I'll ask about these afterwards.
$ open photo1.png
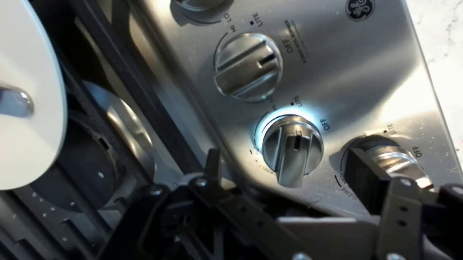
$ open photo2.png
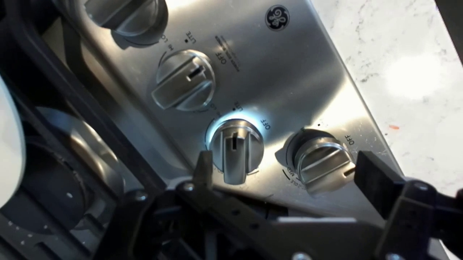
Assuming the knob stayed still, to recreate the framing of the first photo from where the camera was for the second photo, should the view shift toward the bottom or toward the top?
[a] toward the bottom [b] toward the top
[a]
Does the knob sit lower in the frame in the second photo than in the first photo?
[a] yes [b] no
[a]
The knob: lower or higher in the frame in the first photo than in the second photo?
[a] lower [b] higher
[b]
